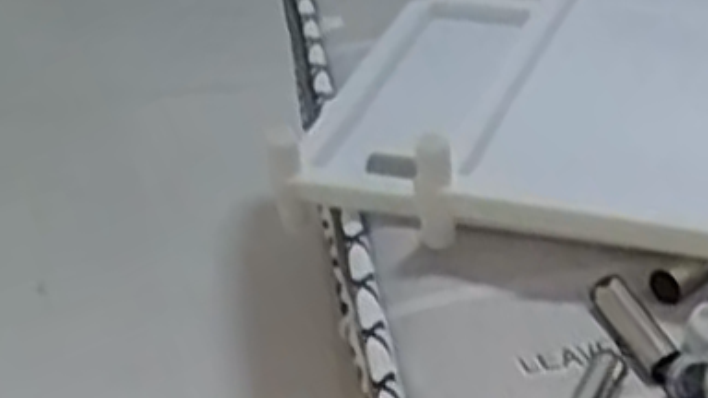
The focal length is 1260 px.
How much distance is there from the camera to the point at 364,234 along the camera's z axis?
0.864 meters

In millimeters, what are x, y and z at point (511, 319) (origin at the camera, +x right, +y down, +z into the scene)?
(96, 74, 768)

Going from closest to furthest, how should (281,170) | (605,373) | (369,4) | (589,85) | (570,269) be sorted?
(605,373), (570,269), (281,170), (589,85), (369,4)

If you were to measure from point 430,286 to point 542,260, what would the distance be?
7.4 cm

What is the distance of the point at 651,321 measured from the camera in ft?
2.534

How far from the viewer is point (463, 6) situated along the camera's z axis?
3.674 feet

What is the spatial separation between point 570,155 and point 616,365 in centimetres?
28.3

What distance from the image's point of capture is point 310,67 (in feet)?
3.702

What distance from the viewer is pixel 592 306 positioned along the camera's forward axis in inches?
30.16

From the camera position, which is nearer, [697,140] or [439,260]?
[439,260]

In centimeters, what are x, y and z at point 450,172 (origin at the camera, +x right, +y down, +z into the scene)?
(6.1, -1.7, 80.0)

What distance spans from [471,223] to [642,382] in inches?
6.68

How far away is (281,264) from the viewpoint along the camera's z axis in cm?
155.6

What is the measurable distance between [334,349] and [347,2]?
1.898 feet

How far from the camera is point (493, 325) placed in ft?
2.515

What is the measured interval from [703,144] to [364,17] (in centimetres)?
33.3

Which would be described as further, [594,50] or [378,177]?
[594,50]

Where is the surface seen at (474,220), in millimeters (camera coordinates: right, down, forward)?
(79, 14, 827)

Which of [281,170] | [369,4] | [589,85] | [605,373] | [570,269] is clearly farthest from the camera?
[369,4]

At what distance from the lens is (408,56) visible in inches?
41.39

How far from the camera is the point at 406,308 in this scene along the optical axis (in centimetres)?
79.3

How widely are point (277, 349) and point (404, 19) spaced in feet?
1.915

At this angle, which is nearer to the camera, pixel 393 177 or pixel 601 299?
pixel 601 299
